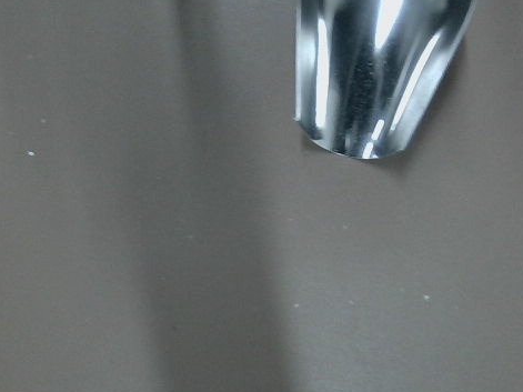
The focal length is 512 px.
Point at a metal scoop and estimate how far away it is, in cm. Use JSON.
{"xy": [387, 41], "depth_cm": 31.6}
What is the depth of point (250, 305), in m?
0.339
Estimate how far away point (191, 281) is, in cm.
34.0
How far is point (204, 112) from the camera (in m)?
0.333
